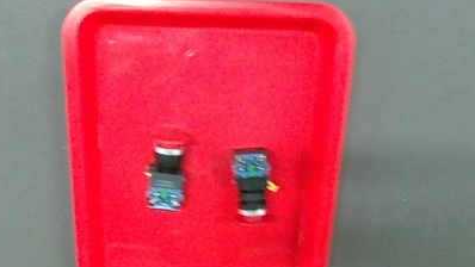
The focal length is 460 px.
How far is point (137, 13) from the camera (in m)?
0.422
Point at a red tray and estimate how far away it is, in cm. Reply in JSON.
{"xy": [216, 75], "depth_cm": 45.4}
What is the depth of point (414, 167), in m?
0.485
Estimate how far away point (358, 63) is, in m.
0.451
